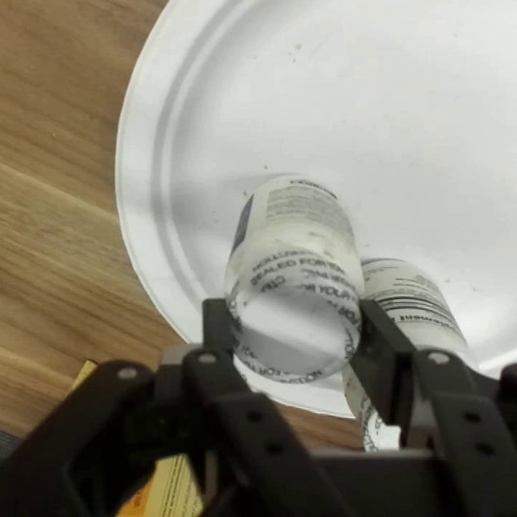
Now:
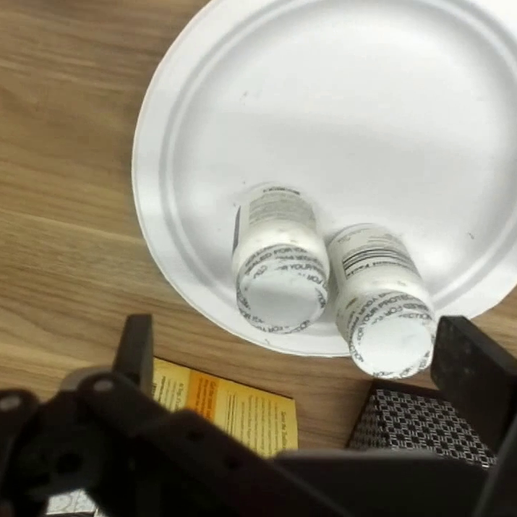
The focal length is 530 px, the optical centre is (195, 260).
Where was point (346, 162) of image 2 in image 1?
[405, 173]
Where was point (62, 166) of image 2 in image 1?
[28, 94]
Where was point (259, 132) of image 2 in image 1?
[303, 107]
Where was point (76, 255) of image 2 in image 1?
[24, 217]
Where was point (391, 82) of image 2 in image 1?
[497, 78]
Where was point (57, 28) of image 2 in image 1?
out of view
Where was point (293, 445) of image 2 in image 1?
hidden
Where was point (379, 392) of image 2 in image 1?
hidden
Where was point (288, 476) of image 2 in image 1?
on the gripper
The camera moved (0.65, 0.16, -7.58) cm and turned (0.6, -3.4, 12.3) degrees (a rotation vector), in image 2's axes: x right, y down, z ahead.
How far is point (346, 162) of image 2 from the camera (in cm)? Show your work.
Match in image 1: (405, 173)
Lens distortion: small
Without the rotation = (405, 173) rotated by (-0.6, 3.4, -12.3) degrees = (418, 130)
Shift in x = 418 − 346 = 72 px
Pixels from centre = 418 − 195 = 223 px
Depth = (focal length × move right − pixels from centre × move ahead) / shift = (530 × 0.65 − 223 × (-7.58)) / 72 = (344.5 − (-1690.34)) / 72 = 2034.84 / 72 = 28.3 cm
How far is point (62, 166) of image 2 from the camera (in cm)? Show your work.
Match in image 1: (28, 94)
Lens distortion: small
Without the rotation = (28, 94) rotated by (-0.6, 3.4, -12.3) degrees = (32, 138)
Shift in x = 32 − 62 = -30 px
Pixels from centre = 32 − 195 = -163 px
Depth = (focal length × move right − pixels from centre × move ahead) / shift = (530 × 0.65 − (-163) × (-7.58)) / (-30) = (344.5 − 1235.54) / (-30) = -891.04 / (-30) = 29.7 cm
